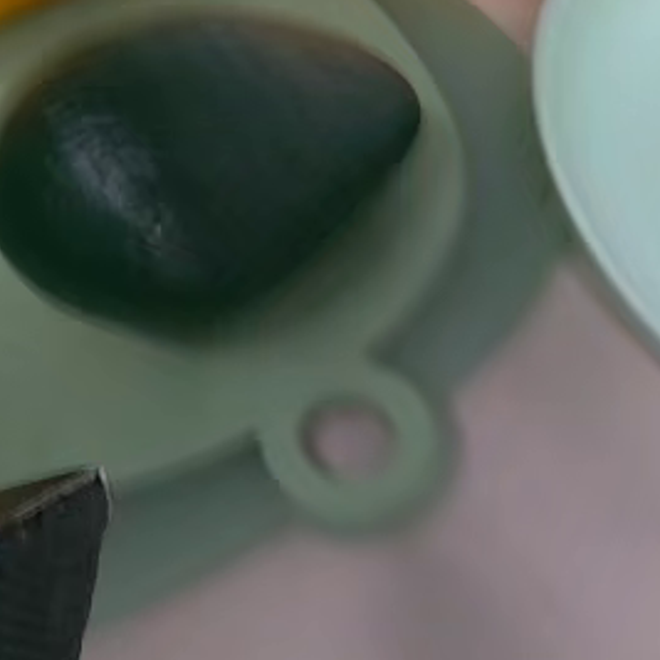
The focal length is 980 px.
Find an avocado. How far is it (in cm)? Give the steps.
Position in the image: (189, 166)
Edge pixels: (88, 45), (301, 269)
Span in pixels = √((301 - 88)² + (269 - 45)²) = 309 px
Real span ≈ 5.6 cm
Depth = focal length × real span / span in pixels = 980 × 5.6 / 309 = 17.8 cm
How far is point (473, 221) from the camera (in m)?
0.220
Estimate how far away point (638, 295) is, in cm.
19.8
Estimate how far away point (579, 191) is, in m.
0.209
